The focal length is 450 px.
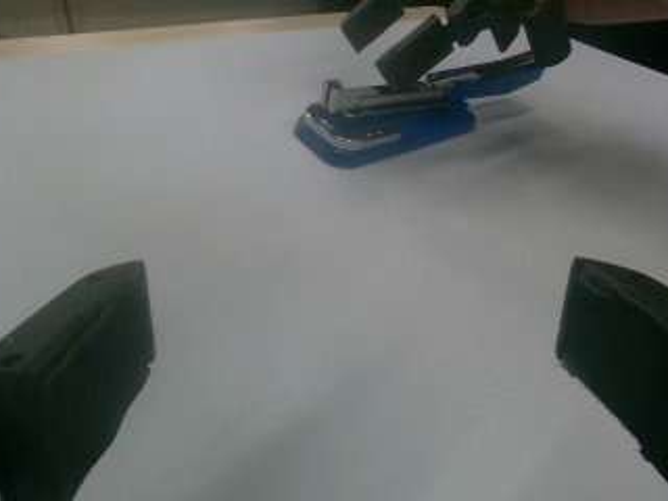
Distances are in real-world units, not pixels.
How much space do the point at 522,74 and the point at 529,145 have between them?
62 millimetres

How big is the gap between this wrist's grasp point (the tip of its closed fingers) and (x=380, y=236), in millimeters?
125

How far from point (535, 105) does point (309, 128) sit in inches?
8.79

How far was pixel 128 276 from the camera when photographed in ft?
0.267

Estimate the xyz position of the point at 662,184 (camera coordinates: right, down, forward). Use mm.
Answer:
(230, -46, 329)

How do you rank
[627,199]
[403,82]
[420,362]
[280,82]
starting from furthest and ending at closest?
[280,82] → [627,199] → [403,82] → [420,362]

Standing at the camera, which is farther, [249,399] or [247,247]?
[247,247]

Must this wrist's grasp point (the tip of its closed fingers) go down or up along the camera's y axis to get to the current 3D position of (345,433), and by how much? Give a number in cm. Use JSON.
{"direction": "down", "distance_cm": 5.6}

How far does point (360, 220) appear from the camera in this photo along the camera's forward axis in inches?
9.62

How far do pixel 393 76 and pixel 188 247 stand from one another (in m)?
0.159

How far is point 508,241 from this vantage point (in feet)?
0.827

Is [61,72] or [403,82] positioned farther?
[61,72]

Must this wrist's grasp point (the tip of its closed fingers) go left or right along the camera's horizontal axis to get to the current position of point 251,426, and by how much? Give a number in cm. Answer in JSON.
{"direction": "left", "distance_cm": 3.1}

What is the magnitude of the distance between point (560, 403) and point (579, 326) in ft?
0.373

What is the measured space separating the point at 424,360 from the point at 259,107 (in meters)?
0.217

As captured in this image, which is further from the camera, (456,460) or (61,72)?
(61,72)

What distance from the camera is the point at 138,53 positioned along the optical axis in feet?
1.161

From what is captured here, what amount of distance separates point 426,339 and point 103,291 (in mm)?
144

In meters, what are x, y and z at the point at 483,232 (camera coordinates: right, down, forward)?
(0.081, -0.010, 0.254)

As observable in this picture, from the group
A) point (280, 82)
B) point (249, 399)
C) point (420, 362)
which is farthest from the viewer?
point (280, 82)

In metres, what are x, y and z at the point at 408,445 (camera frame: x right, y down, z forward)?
(0.025, 0.067, 0.158)

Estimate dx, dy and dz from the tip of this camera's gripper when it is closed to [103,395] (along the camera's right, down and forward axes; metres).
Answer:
(-0.041, 0.016, -0.042)

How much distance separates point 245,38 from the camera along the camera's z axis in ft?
1.337

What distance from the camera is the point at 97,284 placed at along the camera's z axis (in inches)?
3.07

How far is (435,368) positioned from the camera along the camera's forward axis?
18.3 centimetres

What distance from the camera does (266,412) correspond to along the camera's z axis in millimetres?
157

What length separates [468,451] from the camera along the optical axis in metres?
0.160
